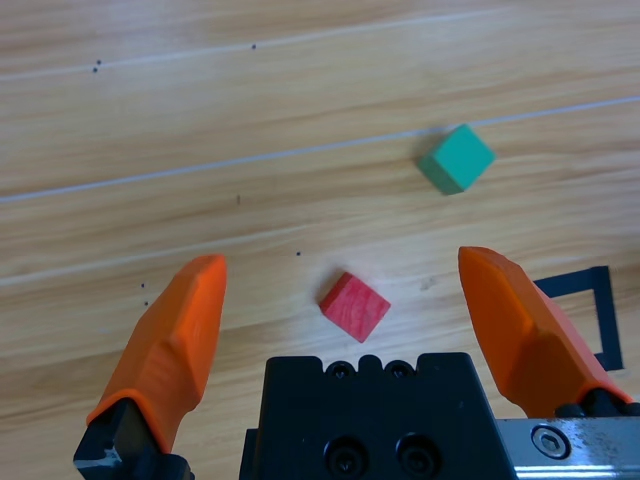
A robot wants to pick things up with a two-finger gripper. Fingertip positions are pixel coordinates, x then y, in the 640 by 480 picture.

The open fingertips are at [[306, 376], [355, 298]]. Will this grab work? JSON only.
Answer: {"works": false, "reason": "finger_hits_object"}

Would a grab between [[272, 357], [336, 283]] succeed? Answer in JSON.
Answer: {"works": false, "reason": "finger_hits_object"}

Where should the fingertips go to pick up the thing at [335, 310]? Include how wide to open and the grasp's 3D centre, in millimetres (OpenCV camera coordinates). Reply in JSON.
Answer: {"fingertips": [[330, 257], [356, 352]], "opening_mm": 87, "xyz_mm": [21, 54, 342]}

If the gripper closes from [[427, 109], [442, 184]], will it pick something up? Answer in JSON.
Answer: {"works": false, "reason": "finger_hits_object"}

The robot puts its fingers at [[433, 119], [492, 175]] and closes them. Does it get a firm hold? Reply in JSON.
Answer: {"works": true}

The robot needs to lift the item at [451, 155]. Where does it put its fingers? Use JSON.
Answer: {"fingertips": [[411, 194], [482, 130]]}

